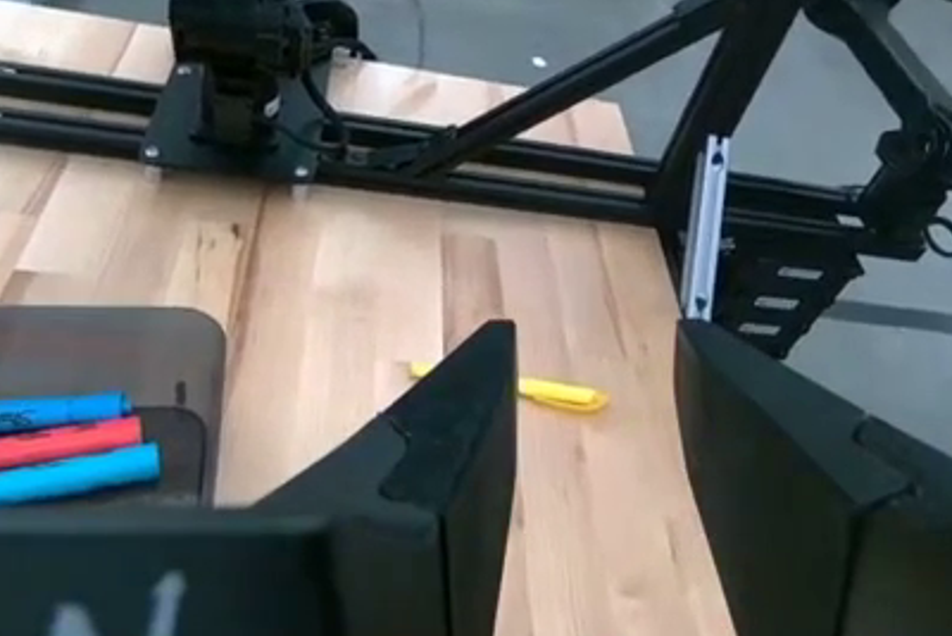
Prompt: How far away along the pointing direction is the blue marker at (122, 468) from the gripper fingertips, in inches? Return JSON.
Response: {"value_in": 9.1}

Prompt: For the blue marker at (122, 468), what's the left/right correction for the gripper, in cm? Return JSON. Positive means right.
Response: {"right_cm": -22.2}

